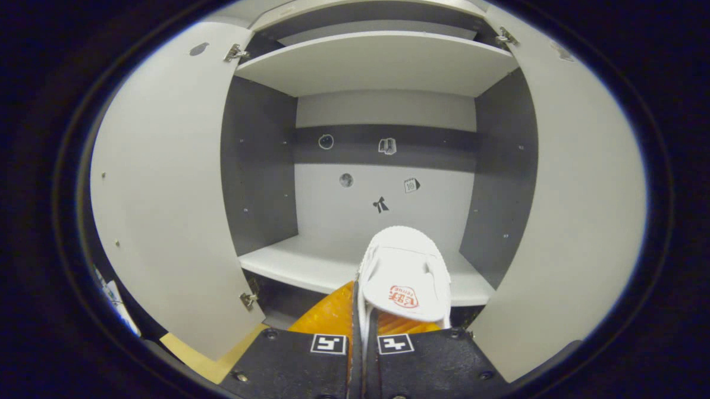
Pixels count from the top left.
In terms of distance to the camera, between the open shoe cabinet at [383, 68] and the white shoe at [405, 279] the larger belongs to the open shoe cabinet.
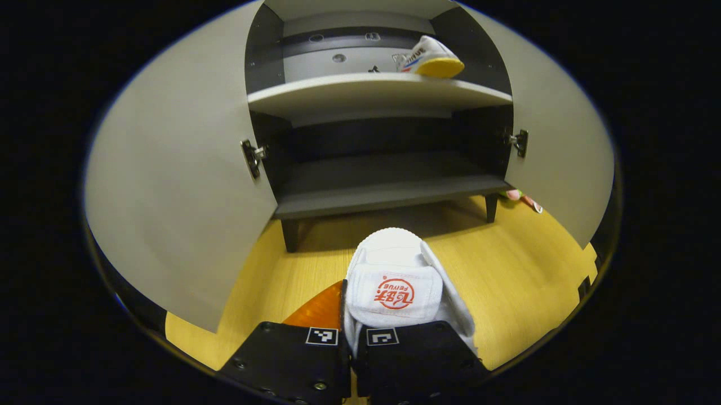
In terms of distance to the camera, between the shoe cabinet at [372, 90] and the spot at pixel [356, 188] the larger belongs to the spot at pixel [356, 188].
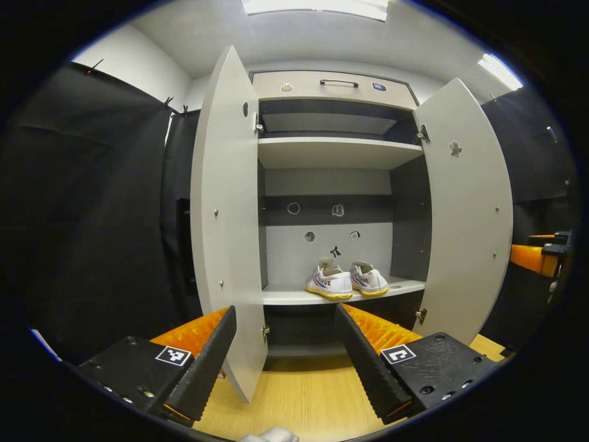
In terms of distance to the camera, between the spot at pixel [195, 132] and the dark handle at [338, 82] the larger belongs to the spot at pixel [195, 132].
